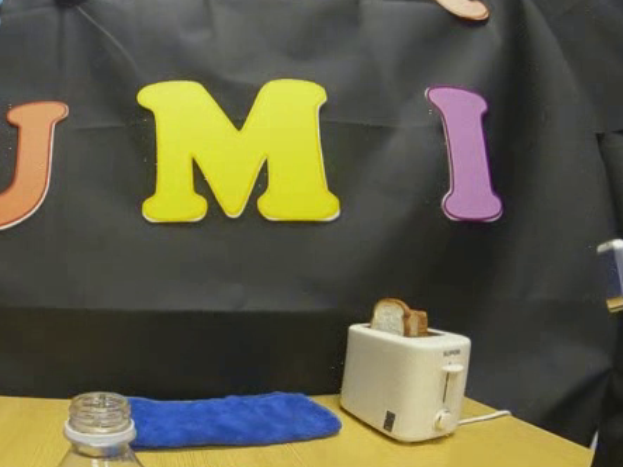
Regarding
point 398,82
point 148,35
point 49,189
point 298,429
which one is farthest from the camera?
point 398,82

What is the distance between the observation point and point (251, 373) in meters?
0.719

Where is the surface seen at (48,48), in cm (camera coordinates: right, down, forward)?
(-47.1, -45.9, 74.3)

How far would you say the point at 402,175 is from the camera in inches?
34.36

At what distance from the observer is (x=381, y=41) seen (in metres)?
0.943

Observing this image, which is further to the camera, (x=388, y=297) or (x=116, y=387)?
(x=388, y=297)

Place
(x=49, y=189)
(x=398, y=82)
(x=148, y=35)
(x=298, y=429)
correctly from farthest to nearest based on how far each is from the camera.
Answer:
(x=398, y=82)
(x=148, y=35)
(x=49, y=189)
(x=298, y=429)

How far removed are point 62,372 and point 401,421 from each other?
539 mm

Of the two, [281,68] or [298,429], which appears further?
[281,68]

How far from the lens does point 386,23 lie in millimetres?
962

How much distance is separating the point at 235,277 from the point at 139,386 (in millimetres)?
258

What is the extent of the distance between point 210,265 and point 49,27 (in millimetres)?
665

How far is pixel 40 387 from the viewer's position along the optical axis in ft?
1.938

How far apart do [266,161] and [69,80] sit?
0.408 m

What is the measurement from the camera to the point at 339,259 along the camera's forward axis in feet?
2.613

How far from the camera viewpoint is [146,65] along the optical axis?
76.3 centimetres

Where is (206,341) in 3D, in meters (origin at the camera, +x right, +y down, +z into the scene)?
(-0.167, 0.198, 0.697)

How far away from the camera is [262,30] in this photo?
863mm

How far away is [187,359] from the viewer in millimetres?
683

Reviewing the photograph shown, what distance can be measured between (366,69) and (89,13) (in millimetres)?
581

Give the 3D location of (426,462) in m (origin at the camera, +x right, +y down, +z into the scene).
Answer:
(0.182, 0.302, 0.506)

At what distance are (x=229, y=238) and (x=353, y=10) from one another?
27.71 inches
